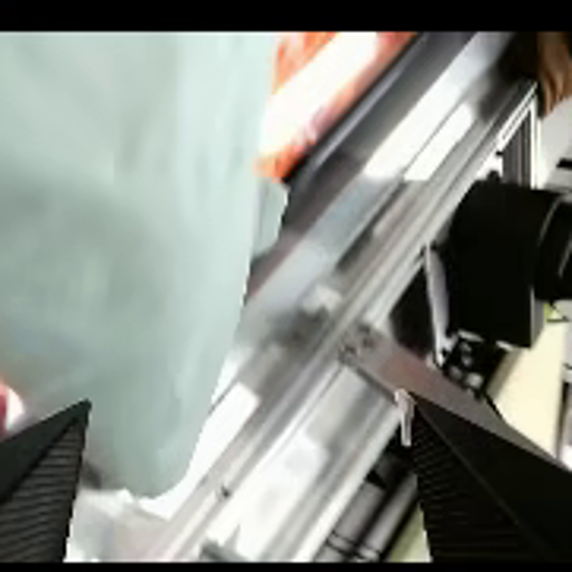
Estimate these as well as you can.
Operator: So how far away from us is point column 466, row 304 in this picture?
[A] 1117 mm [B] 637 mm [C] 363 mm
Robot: B
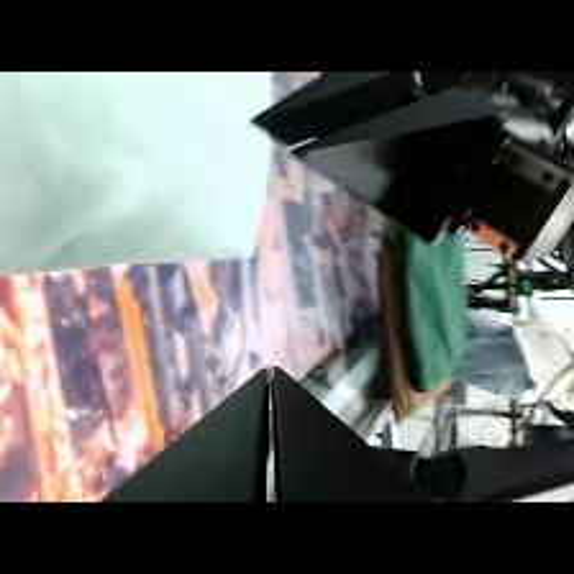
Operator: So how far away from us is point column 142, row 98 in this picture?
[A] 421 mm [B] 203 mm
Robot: A
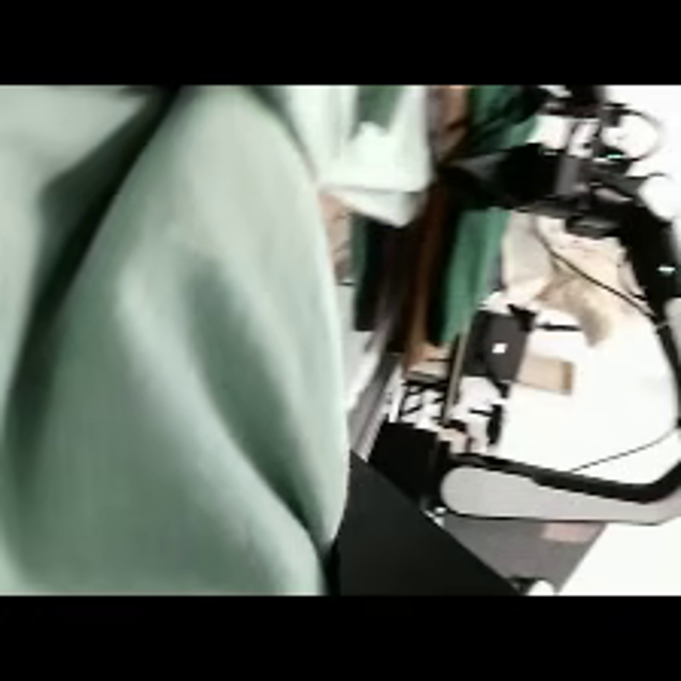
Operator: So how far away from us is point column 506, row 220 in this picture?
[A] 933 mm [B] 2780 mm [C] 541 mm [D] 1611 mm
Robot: A
